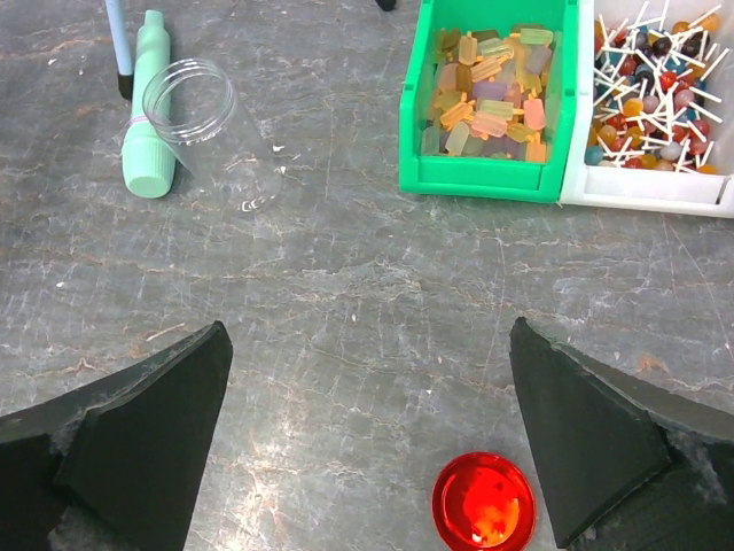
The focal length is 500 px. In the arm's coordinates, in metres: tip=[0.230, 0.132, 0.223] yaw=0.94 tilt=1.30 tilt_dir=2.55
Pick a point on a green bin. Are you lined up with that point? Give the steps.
Green bin: pixel (492, 178)
Going straight down, the gripper lands at: (417, 424)
Gap right in the image ≈ 0.065 m
Gap up in the image ≈ 0.171 m
Image right, in the arm's axes = (cos(yaw), sin(yaw)) = (cos(0.94), sin(0.94)) = (0.590, 0.808)
Image up, in the arm's axes = (-sin(yaw), cos(yaw)) = (-0.808, 0.590)
Move = gap right · image right + gap up · image up = 0.065 · (0.590, 0.808) + 0.171 · (-0.808, 0.590) = (-0.100, 0.153) m
Goal = tip + move = (0.230, 0.132) + (-0.100, 0.153) = (0.130, 0.285) m
Length of the move = √((-0.100)² + 0.153²) = 0.183 m
Lined up (within 0.02 m)? 0.183 ≥ 0.02, so no
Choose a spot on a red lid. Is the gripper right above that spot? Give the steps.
Red lid: pixel (482, 499)
Going straight down, the gripper lands at: (417, 424)
Gap right in the image ≈ 0.041 m
Gap up in the image ≈ -0.048 m
Image right, in the arm's axes = (cos(yaw), sin(yaw)) = (cos(0.94), sin(0.94)) = (0.590, 0.808)
Image up, in the arm's axes = (-sin(yaw), cos(yaw)) = (-0.808, 0.590)
Move = gap right · image right + gap up · image up = 0.041 · (0.590, 0.808) + (-0.048) · (-0.808, 0.590) = (0.063, 0.005) m
Goal = tip + move = (0.230, 0.132) + (0.063, 0.005) = (0.293, 0.137) m
Length of the move = √(0.063² + 0.005²) = 0.063 m
Lined up (within 0.02 m)? 0.063 ≥ 0.02, so no
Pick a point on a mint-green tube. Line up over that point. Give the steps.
Mint-green tube: pixel (148, 155)
Going straight down, the gripper lands at: (417, 424)
Gap right in the image ≈ -0.220 m
Gap up in the image ≈ 0.220 m
Image right, in the arm's axes = (cos(yaw), sin(yaw)) = (cos(0.94), sin(0.94)) = (0.590, 0.808)
Image up, in the arm's axes = (-sin(yaw), cos(yaw)) = (-0.808, 0.590)
Move = gap right · image right + gap up · image up = -0.220 · (0.590, 0.808) + 0.220 · (-0.808, 0.590) = (-0.308, -0.048) m
Goal = tip + move = (0.230, 0.132) + (-0.308, -0.048) = (-0.078, 0.084) m
Length of the move = √((-0.308)² + (-0.048)²) = 0.312 m
Lined up before moving (within 0.02 m)? 0.312 ≥ 0.02, so no
